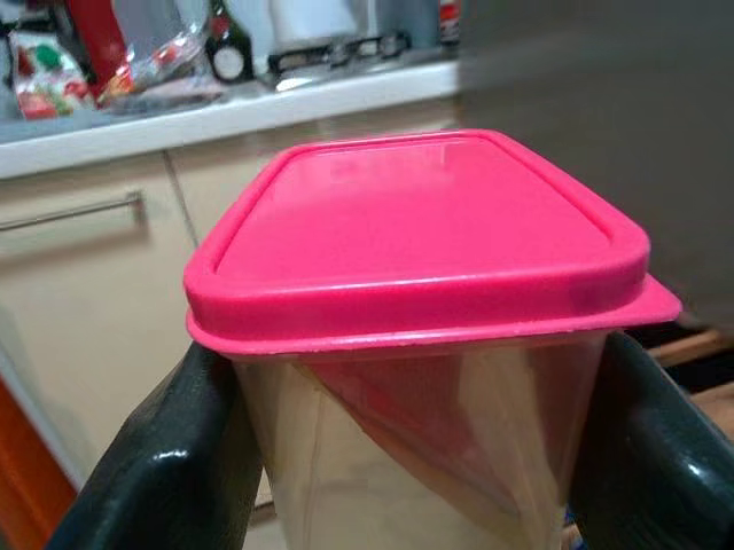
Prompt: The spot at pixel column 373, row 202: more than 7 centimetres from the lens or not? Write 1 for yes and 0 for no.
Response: 1

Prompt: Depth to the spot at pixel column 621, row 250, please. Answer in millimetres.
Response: About 58 millimetres

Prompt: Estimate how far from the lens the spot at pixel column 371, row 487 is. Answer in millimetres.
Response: About 79 millimetres

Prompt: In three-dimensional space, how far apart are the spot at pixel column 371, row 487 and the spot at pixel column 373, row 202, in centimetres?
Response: About 4.9 centimetres

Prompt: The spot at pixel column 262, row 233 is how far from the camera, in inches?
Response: About 3.0 inches

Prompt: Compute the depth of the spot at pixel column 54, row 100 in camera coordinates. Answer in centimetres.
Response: About 65.6 centimetres

